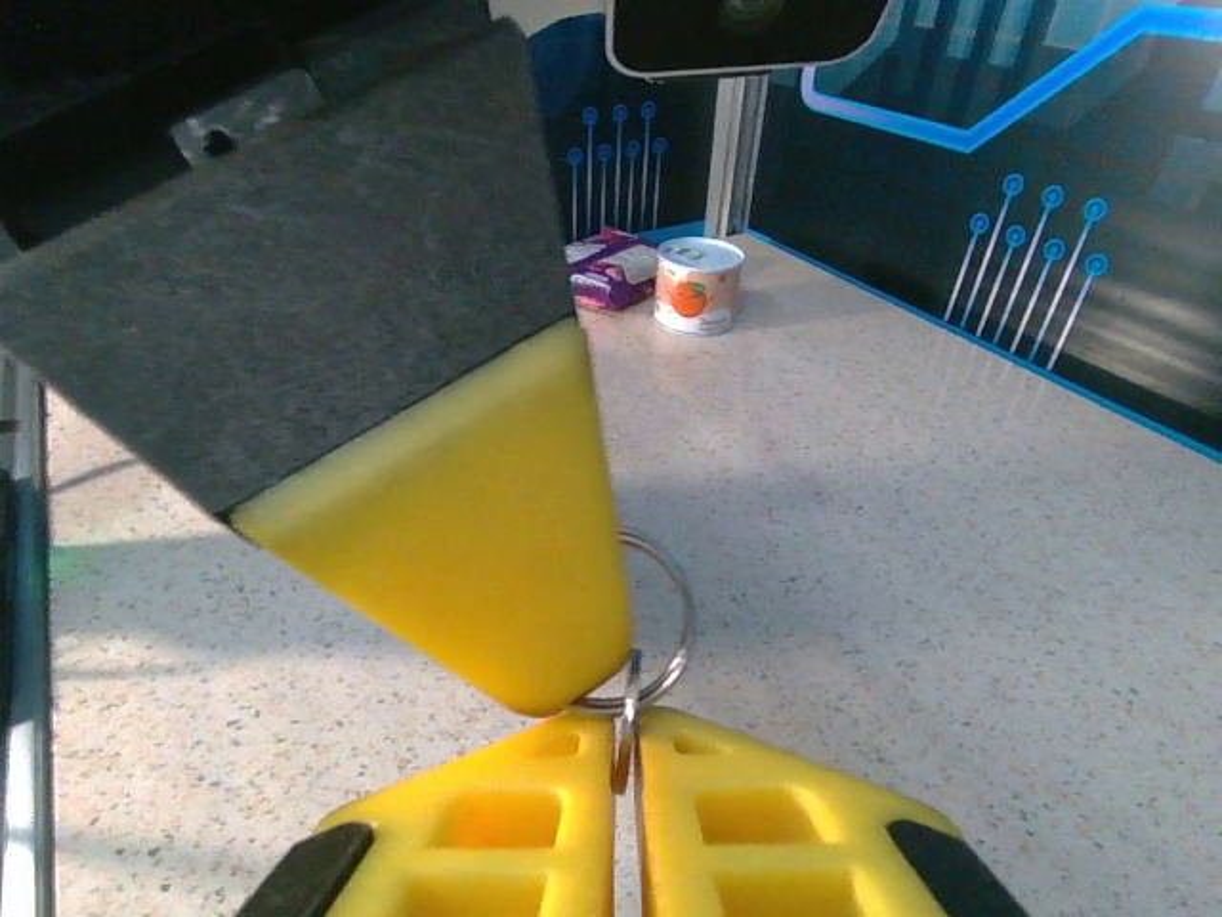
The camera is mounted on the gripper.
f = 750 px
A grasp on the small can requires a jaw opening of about 7.2 centimetres.
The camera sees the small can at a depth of 62.2 centimetres.
